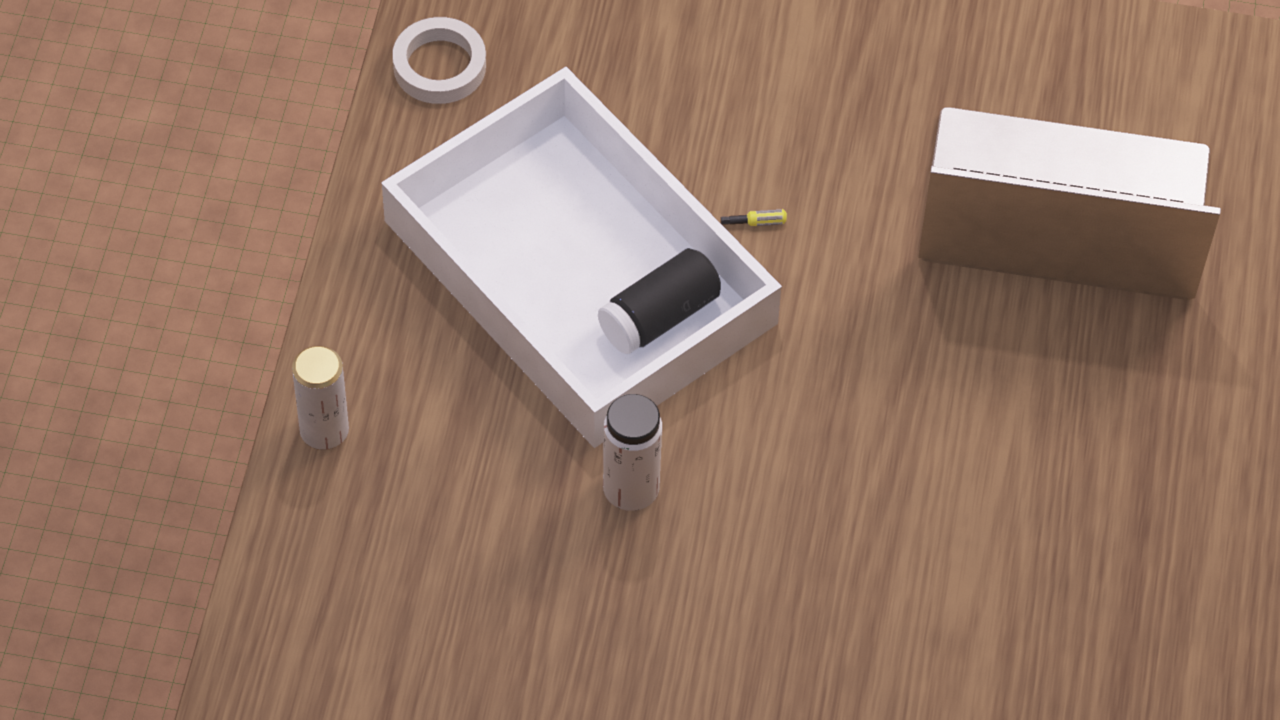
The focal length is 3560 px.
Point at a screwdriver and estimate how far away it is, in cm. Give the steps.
Pixel: (757, 218)
Opposite edges: (720, 220), (786, 216)
Size in pixels = sqrt((786 - 720)^2 + (220 - 216)^2) = 66 px
Actual size: about 7.4 cm
Depth = focal length * actual size / size in pixels = 3560 * 7.4 / 66 = 399.2 cm
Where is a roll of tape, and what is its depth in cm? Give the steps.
Pixel: (439, 33)
Opposite edges: (393, 60), (485, 60)
Size in pixels = 485 - 393 = 92 px
Actual size: about 10.6 cm
Depth = focal length * actual size / size in pixels = 3560 * 10.6 / 92 = 410.2 cm
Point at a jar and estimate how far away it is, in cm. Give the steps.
Pixel: (659, 301)
Opposite edges: (606, 336), (713, 265)
Size in pixels = sqrt((713 - 606)^2 + (336 - 265)^2) = 128 px
Actual size: about 14.2 cm
Depth = focal length * actual size / size in pixels = 3560 * 14.2 / 128 = 394.9 cm
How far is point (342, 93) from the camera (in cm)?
517.3
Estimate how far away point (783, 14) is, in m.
4.181
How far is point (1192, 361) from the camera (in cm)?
393.1
